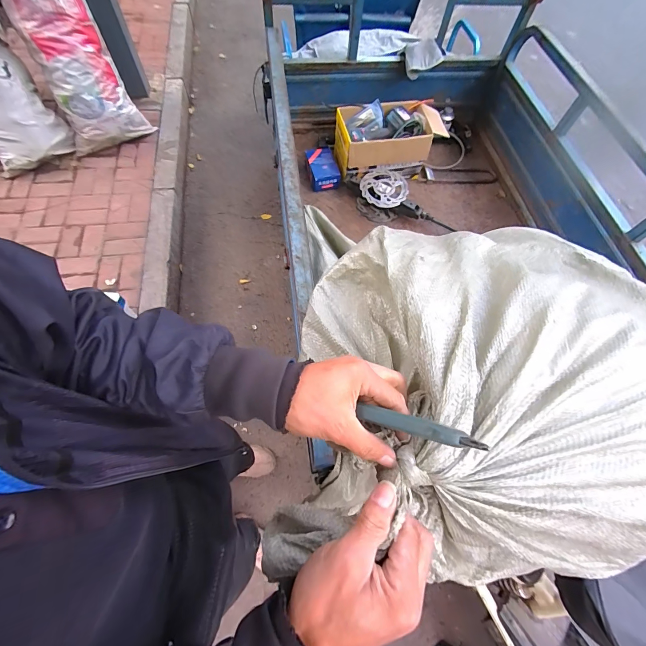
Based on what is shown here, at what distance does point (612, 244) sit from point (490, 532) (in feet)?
3.283

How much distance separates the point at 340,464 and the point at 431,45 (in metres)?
1.421

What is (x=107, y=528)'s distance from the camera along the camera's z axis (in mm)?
265

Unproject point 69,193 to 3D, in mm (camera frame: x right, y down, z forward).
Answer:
(-1254, -641, 1592)

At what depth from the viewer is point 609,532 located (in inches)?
11.78

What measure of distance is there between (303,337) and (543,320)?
28.2 cm

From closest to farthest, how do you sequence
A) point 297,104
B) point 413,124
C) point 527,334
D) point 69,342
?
point 69,342 < point 527,334 < point 413,124 < point 297,104

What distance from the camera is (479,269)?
1.493 ft

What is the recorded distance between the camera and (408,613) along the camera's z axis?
8.57 inches

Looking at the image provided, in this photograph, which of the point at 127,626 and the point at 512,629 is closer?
the point at 127,626

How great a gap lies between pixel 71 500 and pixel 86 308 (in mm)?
161

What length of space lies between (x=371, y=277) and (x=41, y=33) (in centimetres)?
182.9

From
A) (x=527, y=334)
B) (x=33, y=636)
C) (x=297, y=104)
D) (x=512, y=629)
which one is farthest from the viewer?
(x=297, y=104)

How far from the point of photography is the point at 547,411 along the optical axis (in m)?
0.296

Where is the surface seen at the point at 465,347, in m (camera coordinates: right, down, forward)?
(0.140, 0.024, 0.315)

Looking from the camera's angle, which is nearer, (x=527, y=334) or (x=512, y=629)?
(x=527, y=334)

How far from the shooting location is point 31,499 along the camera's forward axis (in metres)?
0.199

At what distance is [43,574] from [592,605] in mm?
882

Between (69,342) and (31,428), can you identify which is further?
(69,342)

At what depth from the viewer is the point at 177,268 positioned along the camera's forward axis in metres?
1.598

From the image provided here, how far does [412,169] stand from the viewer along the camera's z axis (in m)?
1.267

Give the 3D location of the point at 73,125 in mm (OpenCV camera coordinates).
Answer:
(-1192, -948, 1541)

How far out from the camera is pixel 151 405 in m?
0.296
